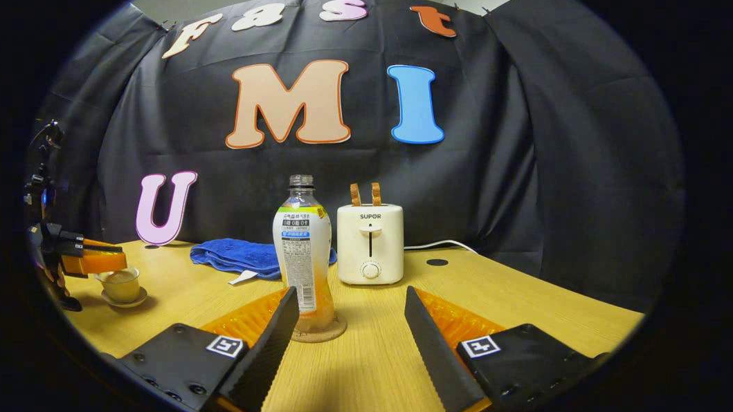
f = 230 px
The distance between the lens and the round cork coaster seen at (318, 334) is 9.0 in.
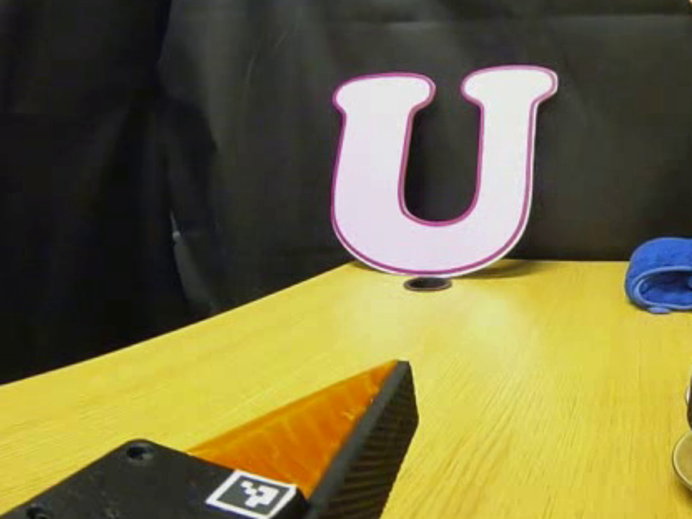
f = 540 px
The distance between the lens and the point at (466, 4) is 24.1 in.
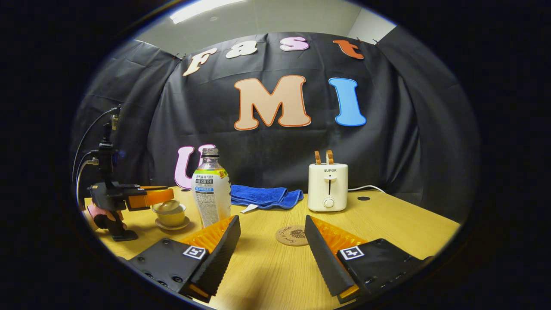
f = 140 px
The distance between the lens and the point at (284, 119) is 24.8 in.
